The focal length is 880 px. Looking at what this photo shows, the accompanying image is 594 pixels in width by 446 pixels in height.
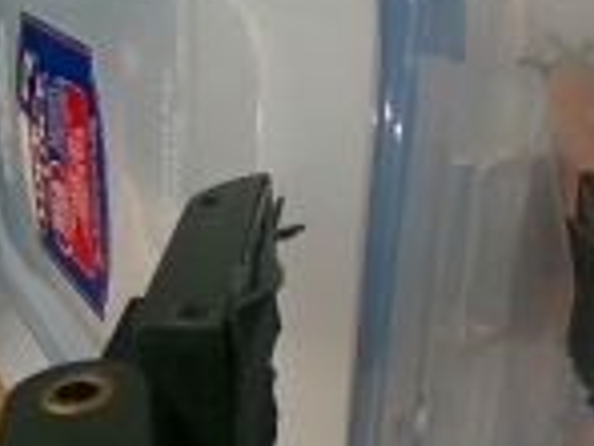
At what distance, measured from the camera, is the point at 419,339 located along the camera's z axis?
0.290 ft

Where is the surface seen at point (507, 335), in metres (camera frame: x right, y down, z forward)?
(0.024, 0.012, 0.097)

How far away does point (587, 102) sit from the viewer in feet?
0.31

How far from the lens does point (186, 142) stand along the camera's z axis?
0.520ft

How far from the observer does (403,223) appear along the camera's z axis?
0.274 ft

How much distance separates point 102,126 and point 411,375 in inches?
4.96

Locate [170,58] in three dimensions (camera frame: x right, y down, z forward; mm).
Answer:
(-23, -30, 160)

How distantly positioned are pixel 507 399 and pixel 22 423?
0.06 meters

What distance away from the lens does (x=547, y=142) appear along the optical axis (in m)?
0.09

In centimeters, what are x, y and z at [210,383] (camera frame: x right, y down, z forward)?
(-0.7, 1.3, 7.4)

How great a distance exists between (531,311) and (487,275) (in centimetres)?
1.0

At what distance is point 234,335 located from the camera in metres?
0.07

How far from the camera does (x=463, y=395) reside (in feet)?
0.31

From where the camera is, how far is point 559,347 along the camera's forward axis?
108 mm

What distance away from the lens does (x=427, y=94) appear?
0.265 ft
